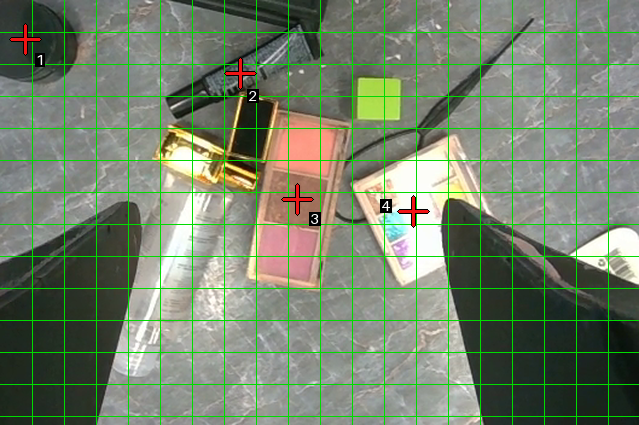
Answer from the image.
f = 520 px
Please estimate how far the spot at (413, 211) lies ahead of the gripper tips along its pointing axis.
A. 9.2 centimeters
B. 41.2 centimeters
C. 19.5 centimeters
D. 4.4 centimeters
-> A
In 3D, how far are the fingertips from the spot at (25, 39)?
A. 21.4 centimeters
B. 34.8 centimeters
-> A
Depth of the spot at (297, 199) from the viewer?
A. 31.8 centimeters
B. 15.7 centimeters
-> A
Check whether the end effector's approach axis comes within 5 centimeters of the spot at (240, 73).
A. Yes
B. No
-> B
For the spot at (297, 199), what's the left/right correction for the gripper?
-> right 0.4 centimeters
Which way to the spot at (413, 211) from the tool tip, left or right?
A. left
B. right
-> B
